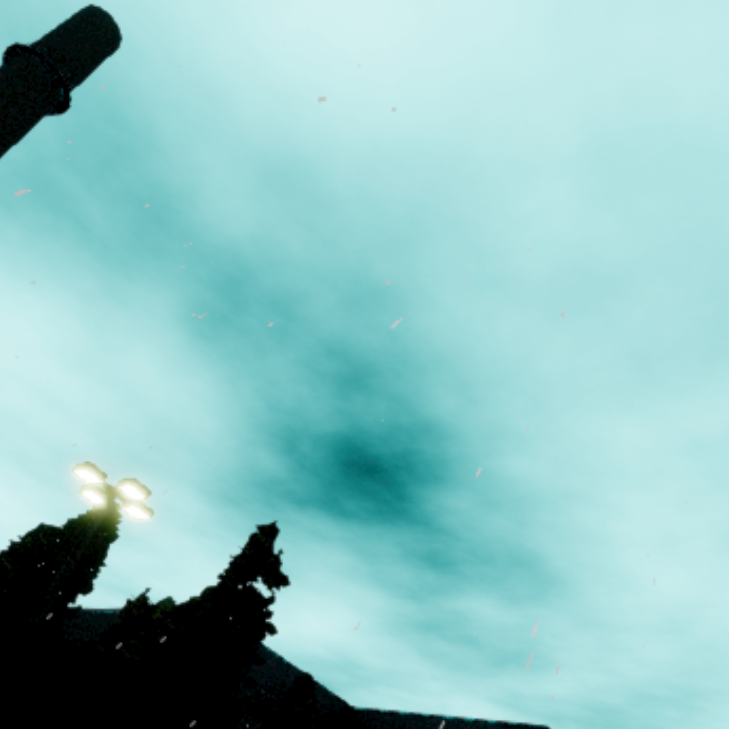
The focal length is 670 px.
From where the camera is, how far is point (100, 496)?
19729mm

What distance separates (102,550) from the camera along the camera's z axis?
32.4 m

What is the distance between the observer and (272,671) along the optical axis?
43841 mm

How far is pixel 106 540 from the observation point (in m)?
33.5

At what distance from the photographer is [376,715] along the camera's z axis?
4752 cm

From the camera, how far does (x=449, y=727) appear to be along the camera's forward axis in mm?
43584

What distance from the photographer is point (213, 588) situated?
2709 cm
